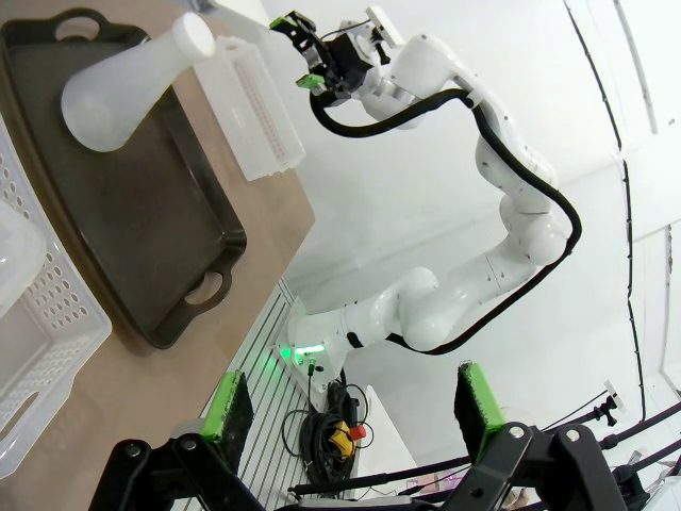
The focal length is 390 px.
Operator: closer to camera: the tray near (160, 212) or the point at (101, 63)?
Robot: Closer: the point at (101, 63)
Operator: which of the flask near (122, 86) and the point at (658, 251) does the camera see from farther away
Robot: It's the point at (658, 251).
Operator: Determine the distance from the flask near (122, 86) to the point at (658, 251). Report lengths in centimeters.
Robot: Around 217.5 cm, point to point.
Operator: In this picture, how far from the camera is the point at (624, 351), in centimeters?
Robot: Its depth is about 173.8 cm.
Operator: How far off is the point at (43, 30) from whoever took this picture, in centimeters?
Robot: I'd say 27.8 cm.
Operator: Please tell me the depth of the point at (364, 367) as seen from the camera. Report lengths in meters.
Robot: About 1.964 m from the camera.
